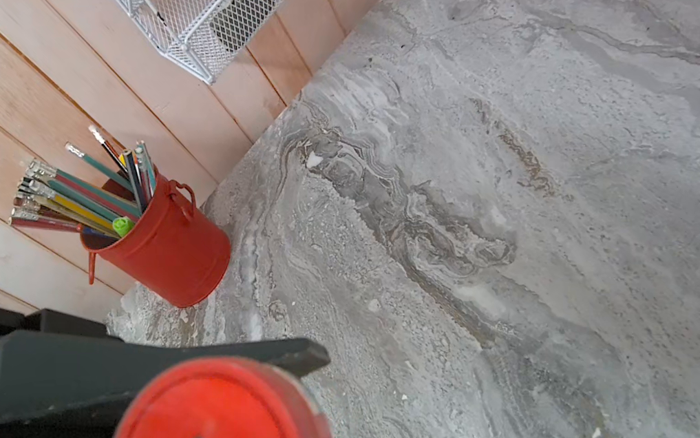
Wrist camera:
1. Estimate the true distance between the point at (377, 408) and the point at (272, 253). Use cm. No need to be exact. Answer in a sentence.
The point at (272, 253) lies at a distance from the point at (377, 408) of about 18 cm.
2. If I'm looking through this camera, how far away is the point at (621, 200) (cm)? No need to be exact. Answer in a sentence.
The photo places the point at (621, 200) at a depth of 34 cm.
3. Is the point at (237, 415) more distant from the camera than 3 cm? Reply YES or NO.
YES
